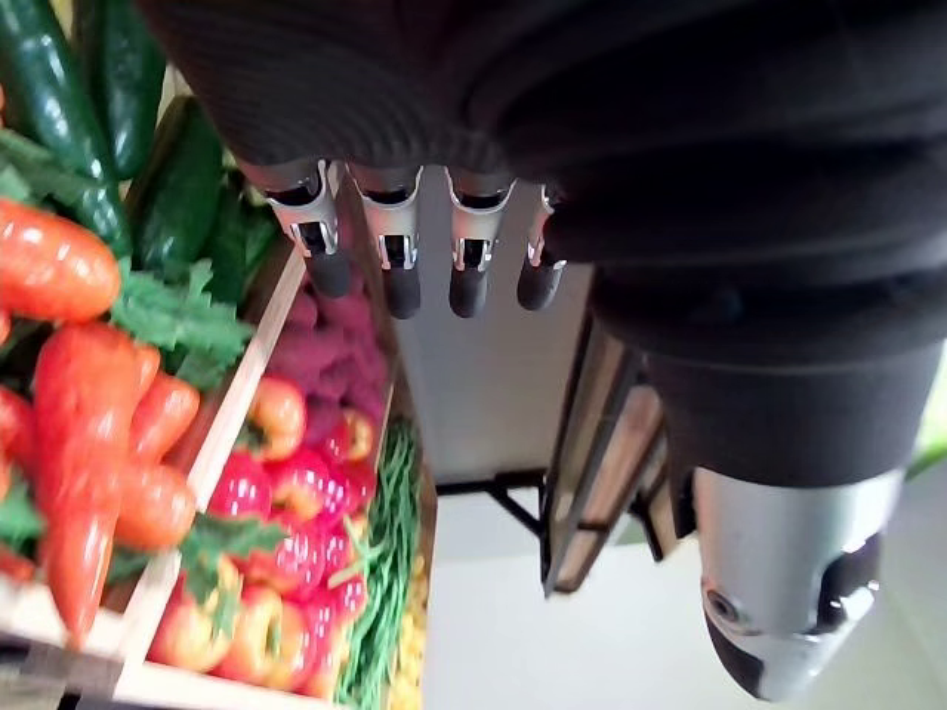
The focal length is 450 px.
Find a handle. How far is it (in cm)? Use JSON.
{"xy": [468, 284], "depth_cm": 18.0}
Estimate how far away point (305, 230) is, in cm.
13.3
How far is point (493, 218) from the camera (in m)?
0.143
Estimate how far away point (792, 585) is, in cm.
10.0
